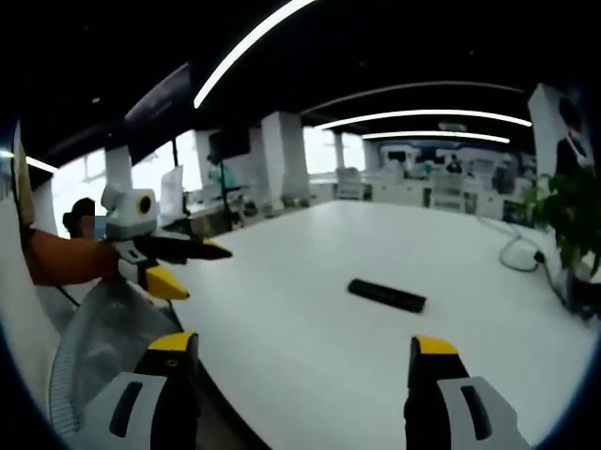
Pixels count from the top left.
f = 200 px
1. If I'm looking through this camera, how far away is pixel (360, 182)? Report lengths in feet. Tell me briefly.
Roughly 10.1 ft.
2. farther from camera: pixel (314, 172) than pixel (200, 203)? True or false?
True
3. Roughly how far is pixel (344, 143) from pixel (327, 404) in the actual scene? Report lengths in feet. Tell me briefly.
Looks like 17.5 ft.
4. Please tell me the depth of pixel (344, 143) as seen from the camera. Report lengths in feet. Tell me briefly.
It's roughly 15.2 ft from the lens.
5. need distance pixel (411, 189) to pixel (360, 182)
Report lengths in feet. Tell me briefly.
About 2.9 ft.
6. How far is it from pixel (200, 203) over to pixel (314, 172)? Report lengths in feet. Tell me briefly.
I'd say 9.1 ft.
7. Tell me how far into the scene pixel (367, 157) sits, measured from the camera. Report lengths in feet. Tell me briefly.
About 15.1 ft.
